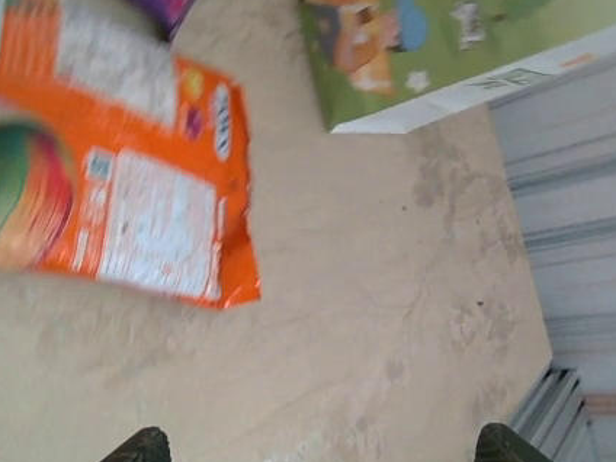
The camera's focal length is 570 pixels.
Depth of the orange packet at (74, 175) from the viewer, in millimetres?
233
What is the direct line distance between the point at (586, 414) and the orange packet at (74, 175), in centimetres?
71.7
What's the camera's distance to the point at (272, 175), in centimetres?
36.2
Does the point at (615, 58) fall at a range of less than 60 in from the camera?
yep
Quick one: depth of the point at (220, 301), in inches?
11.7
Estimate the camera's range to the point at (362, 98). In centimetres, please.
38.8
